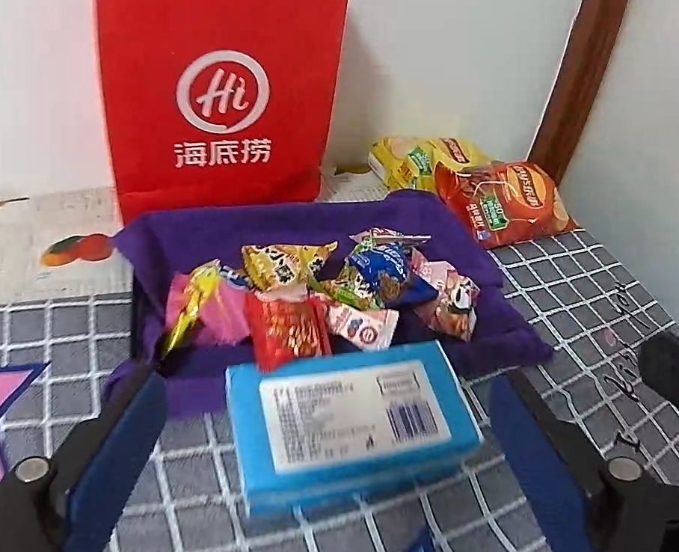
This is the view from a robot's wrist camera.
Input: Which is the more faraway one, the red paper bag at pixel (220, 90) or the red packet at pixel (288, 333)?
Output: The red paper bag
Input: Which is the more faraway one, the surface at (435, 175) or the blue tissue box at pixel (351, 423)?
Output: The surface at (435, 175)
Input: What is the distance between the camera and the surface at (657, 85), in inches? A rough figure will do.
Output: 21 inches
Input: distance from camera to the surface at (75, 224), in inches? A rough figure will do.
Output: 18 inches
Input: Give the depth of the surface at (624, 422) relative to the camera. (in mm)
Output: 358 millimetres
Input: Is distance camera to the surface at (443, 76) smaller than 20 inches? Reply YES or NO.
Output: NO
